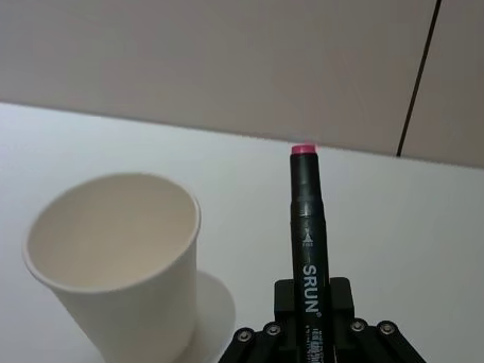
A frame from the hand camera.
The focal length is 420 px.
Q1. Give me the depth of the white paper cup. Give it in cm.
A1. roughly 28 centimetres

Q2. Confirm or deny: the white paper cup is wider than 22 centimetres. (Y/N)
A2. N

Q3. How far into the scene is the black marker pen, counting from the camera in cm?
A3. roughly 16 centimetres

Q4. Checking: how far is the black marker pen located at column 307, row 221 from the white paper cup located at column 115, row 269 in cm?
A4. roughly 18 centimetres

